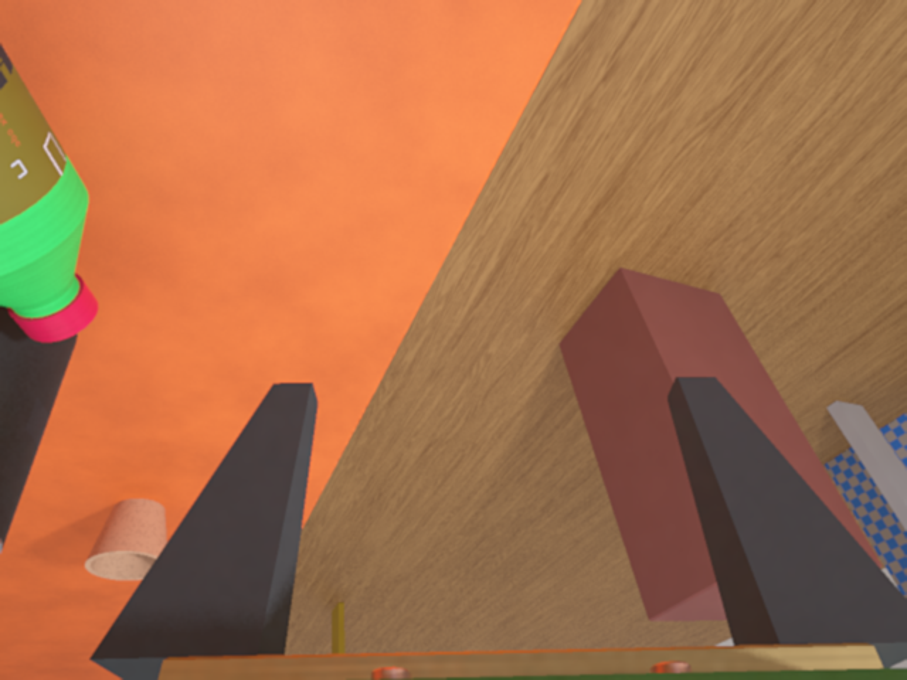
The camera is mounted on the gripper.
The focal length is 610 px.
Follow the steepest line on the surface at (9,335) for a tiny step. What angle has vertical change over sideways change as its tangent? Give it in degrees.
90°
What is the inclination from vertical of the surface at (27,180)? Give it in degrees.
24°
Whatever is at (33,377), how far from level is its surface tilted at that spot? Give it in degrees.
90°
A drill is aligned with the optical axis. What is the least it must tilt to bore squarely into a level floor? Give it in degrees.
50°
